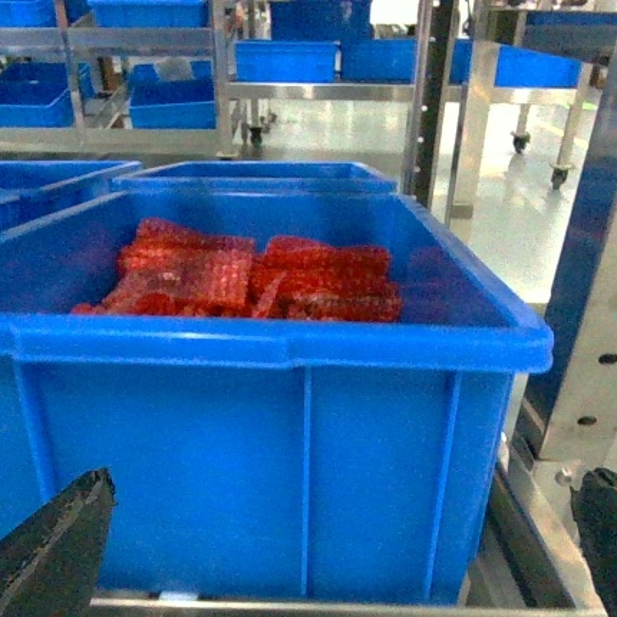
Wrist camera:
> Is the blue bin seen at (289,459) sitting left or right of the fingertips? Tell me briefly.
The blue bin seen at (289,459)? left.
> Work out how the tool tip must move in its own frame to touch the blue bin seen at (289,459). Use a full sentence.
The gripper should go 10 mm left, 109 mm down and 136 mm forward.
